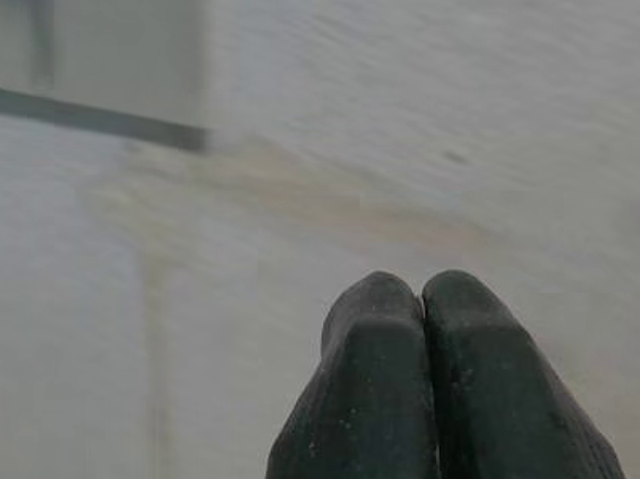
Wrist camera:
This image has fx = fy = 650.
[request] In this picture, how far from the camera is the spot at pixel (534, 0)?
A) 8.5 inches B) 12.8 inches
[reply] A
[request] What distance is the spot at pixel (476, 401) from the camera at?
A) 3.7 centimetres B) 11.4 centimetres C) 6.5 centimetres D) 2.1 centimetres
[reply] C
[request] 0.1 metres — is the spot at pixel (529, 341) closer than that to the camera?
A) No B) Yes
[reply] B
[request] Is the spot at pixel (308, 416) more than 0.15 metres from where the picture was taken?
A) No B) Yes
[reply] A
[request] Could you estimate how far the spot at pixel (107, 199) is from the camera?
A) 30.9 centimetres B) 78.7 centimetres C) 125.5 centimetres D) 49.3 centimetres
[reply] A
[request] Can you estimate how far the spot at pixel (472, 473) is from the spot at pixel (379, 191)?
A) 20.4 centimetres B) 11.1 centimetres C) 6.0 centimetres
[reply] A
